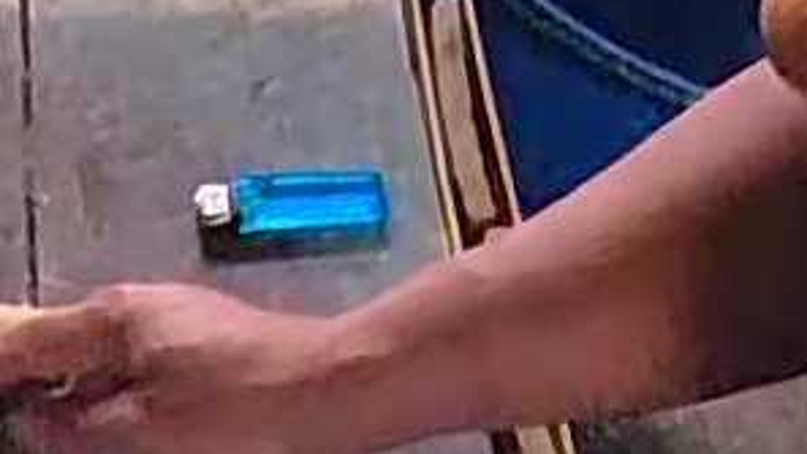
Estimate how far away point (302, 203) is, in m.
0.658
